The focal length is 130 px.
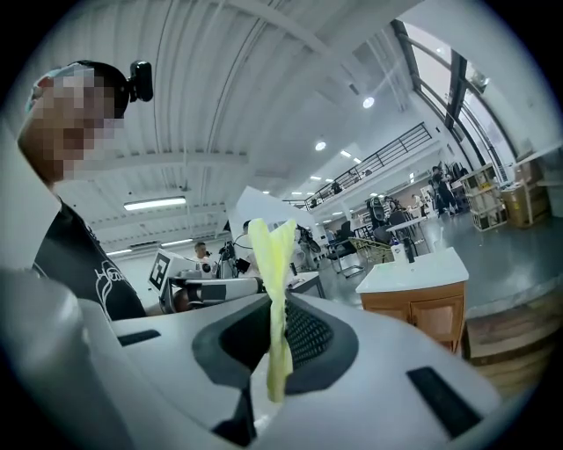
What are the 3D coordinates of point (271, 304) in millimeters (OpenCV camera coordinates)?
(-7, 59, 93)

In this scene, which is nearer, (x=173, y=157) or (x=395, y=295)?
(x=395, y=295)

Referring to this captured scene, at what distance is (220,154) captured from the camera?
1914 millimetres

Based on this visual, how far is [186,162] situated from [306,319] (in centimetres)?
227.6

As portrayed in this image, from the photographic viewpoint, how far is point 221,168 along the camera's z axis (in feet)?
7.486

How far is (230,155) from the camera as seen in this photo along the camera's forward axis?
2017 millimetres

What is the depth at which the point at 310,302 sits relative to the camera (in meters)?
0.086

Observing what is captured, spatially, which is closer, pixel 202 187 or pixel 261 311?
pixel 261 311

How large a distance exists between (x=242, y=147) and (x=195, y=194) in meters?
1.643

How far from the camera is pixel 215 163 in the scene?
1878 millimetres

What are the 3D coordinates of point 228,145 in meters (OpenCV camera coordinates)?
(-0.836, -1.296, 1.833)

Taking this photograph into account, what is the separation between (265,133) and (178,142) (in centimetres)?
126.1

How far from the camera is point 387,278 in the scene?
651mm

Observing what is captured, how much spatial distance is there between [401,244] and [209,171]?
114.61 inches

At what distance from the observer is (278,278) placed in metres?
0.087

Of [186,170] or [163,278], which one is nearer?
[163,278]

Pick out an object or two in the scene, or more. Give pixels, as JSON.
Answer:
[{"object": "yellow cloth", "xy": [270, 256]}]

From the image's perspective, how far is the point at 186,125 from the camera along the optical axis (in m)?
1.199
